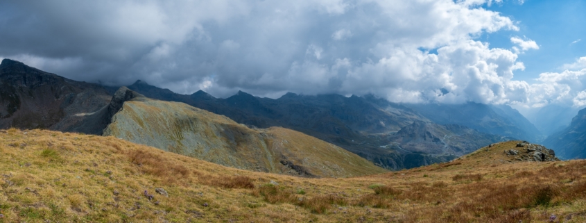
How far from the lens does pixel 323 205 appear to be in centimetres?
1845

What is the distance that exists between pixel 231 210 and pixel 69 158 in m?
12.8

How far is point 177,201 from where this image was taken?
1628 cm

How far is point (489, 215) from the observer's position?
40.5 feet

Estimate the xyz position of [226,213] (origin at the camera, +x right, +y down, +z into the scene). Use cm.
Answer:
(-414, 634, 1599)

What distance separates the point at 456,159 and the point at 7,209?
71163 millimetres

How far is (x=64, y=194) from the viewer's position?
1242cm

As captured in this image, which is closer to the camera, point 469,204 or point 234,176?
point 469,204

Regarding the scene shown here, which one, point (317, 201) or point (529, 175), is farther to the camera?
point (529, 175)

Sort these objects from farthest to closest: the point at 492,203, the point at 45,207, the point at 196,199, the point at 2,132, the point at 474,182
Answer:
the point at 474,182 → the point at 2,132 → the point at 196,199 → the point at 492,203 → the point at 45,207

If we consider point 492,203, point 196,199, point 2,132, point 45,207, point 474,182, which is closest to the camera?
point 45,207

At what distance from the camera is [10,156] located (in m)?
16.0

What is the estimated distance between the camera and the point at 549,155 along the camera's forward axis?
51.5 meters

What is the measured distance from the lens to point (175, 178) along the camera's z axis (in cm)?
2148

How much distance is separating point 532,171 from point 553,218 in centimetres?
2328

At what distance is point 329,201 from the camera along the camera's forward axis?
1988 centimetres

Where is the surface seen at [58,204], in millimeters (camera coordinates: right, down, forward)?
(-10263, 4069, 11266)

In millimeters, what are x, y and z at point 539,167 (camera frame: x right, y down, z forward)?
(30350, 6925, 31719)

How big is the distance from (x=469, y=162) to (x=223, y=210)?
54307 mm

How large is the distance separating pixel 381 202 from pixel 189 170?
18044 mm

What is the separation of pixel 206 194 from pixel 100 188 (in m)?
6.72

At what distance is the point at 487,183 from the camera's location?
2473 cm

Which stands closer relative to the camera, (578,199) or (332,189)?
(578,199)
